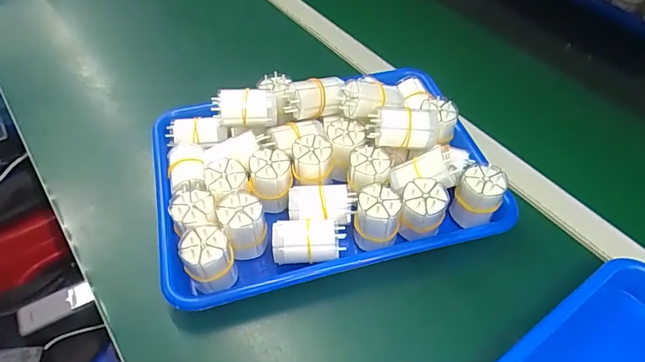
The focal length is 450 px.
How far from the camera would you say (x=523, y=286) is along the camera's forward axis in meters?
0.410

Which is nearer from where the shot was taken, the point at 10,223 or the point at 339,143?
the point at 339,143

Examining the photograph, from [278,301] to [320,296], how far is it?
37mm

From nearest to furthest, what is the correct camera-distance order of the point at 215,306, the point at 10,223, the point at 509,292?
the point at 215,306
the point at 509,292
the point at 10,223

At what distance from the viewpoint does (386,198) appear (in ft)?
1.293

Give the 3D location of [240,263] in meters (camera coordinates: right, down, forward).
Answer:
(-0.075, 0.076, 0.416)

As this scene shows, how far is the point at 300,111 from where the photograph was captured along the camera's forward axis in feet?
1.517

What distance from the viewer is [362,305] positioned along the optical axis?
1.311 ft

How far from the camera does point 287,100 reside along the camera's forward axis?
0.475 meters

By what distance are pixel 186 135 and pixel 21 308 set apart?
46.0 centimetres

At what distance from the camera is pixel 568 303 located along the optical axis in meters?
0.367

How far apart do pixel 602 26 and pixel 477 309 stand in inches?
22.63

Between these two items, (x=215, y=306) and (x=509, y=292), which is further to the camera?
(x=509, y=292)

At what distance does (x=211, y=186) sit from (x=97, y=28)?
77.1 cm

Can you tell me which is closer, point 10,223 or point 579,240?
point 579,240

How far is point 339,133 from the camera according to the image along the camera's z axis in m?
0.450

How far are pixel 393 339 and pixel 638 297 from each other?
211mm

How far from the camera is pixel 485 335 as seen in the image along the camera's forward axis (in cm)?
38.1

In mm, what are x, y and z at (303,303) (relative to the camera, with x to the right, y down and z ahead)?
(-17, 108, 394)

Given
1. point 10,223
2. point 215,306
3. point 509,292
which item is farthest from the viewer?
point 10,223

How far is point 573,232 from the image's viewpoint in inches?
17.47

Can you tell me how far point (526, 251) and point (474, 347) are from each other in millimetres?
115

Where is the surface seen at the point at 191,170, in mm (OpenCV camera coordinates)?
(-129, -10, 443)
